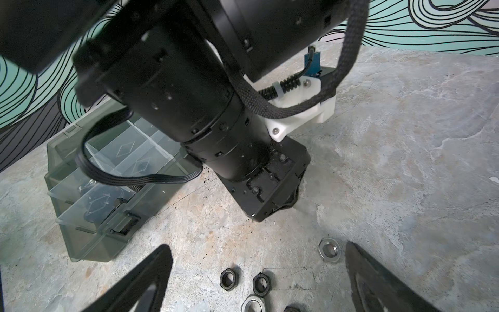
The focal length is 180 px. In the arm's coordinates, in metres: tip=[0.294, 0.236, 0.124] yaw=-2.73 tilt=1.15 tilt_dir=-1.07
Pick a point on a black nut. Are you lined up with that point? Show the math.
Black nut: pixel (260, 281)
Spot straight below the gripper: (276, 278)
Offset right in the image ≈ -0.016 m
Offset up in the image ≈ -0.002 m
Image right, in the arm's axes = (cos(yaw), sin(yaw)) = (cos(-2.73), sin(-2.73)) = (-0.916, -0.400)
Image up, in the arm's axes = (-sin(yaw), cos(yaw)) = (0.400, -0.916)
Move = offset right · image right + offset up · image up = -0.016 · (-0.916, -0.400) + (-0.002) · (0.400, -0.916) = (0.014, 0.008) m
Goal = tip + move = (0.294, 0.236) + (0.014, 0.008) = (0.308, 0.244) m
Length of the move = √(0.014² + 0.008²) = 0.016 m
Lined up (within 0.02 m)? 0.016 < 0.02, so yes
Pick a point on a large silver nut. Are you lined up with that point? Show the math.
Large silver nut: pixel (330, 250)
Spot straight below the gripper: (276, 278)
Offset right in the image ≈ 0.059 m
Offset up in the image ≈ 0.021 m
Image right, in the arm's axes = (cos(yaw), sin(yaw)) = (cos(-2.73), sin(-2.73)) = (-0.916, -0.400)
Image up, in the arm's axes = (-sin(yaw), cos(yaw)) = (0.400, -0.916)
Move = offset right · image right + offset up · image up = 0.059 · (-0.916, -0.400) + 0.021 · (0.400, -0.916) = (-0.046, -0.043) m
Goal = tip + move = (0.294, 0.236) + (-0.046, -0.043) = (0.248, 0.193) m
Length of the move = √((-0.046)² + (-0.043)²) = 0.063 m
Lined up (within 0.02 m)? 0.063 ≥ 0.02, so no
